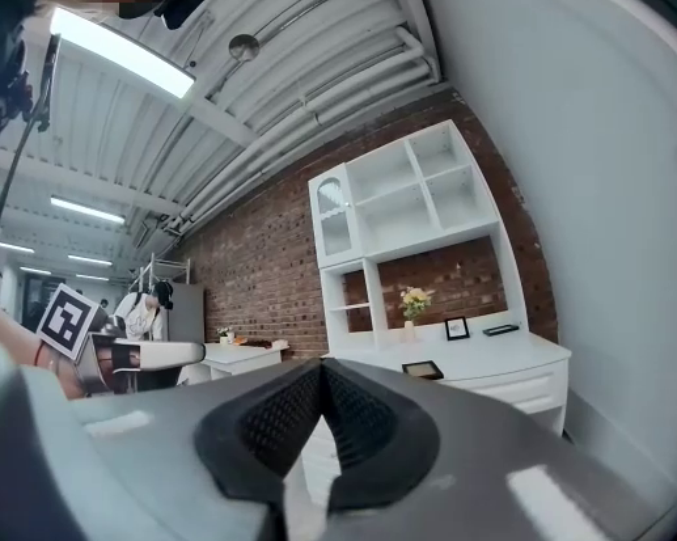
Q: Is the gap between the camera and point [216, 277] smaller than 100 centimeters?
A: no
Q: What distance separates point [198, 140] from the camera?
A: roughly 160.4 centimeters
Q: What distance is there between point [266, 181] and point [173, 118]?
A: roughly 120.5 centimeters
